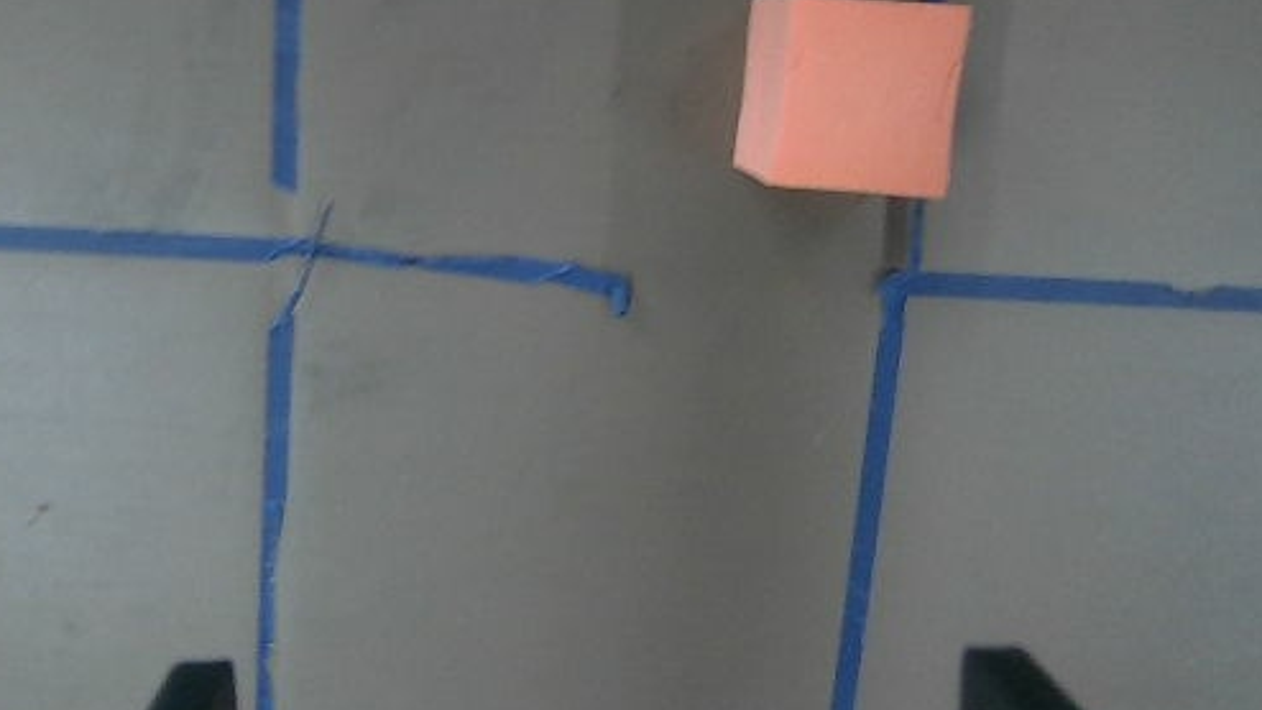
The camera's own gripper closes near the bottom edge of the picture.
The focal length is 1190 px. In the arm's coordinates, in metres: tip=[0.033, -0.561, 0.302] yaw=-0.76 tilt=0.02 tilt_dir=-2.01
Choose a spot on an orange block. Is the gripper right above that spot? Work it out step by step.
Orange block: pixel (851, 77)
Spot straight below the gripper: (535, 306)
Error right in the picture ≈ 0.103 m
Error up in the picture ≈ 0.084 m
Picture right, in the arm's axes = (cos(yaw), sin(yaw)) = (cos(-0.76), sin(-0.76)) = (0.725, -0.689)
Picture up, in the arm's axes = (-sin(yaw), cos(yaw)) = (0.689, 0.725)
Move = error right × picture right + error up × picture up = 0.103 × (0.725, -0.689) + 0.084 × (0.689, 0.725) = (0.133, -0.010) m
New position = tip + move = (0.033, -0.561) + (0.133, -0.010) = (0.166, -0.571) m
Distance to move = √(0.133² + (-0.010)²) = 0.133 m
Lined up (within 0.02 m)? 0.133 ≥ 0.02, so no
